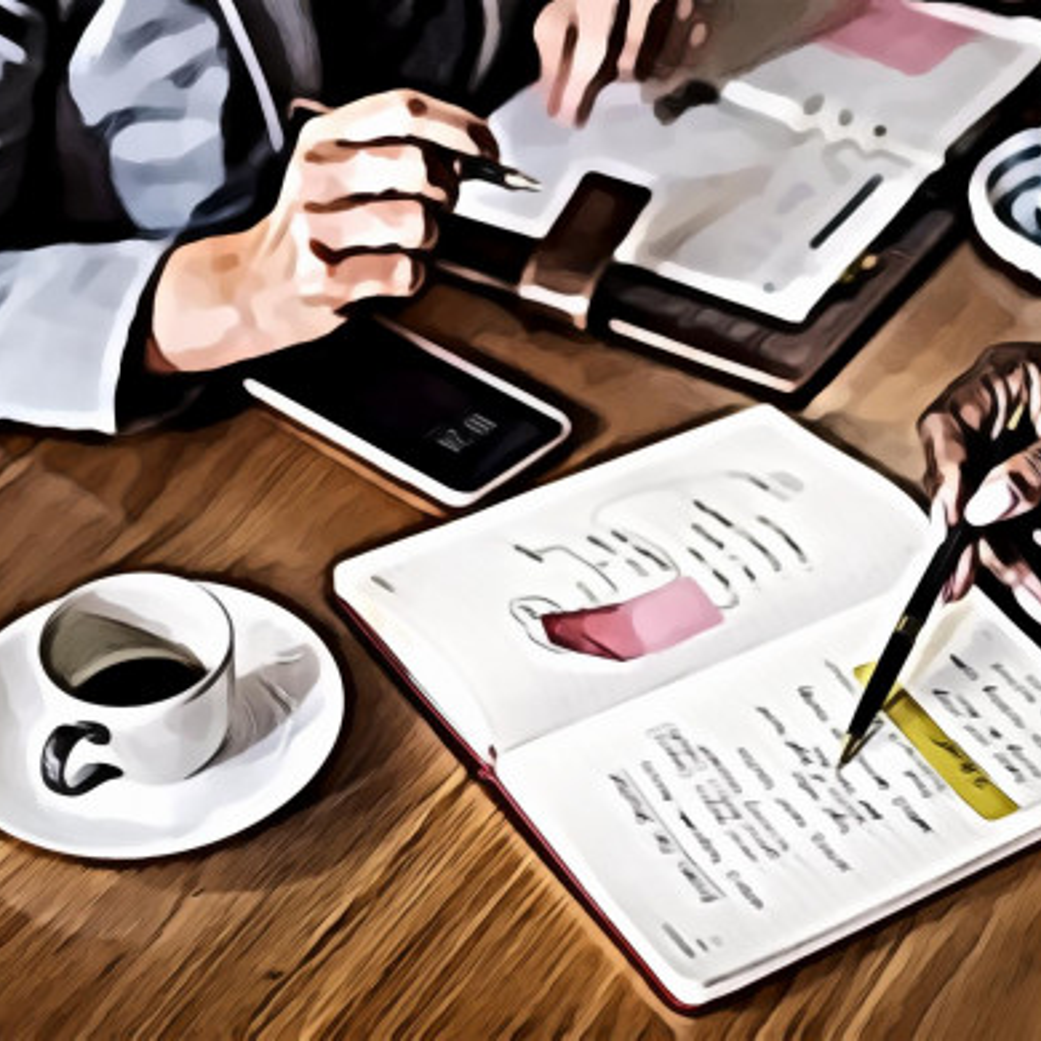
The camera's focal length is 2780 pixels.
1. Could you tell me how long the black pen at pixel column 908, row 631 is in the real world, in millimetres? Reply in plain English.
Looks like 150 mm.
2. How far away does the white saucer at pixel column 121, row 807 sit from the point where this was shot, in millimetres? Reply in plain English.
Close to 972 mm.
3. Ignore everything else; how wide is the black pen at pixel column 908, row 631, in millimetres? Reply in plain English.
It measures about 9 mm.
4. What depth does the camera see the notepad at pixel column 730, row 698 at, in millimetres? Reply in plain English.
It's roughly 1018 mm from the lens.
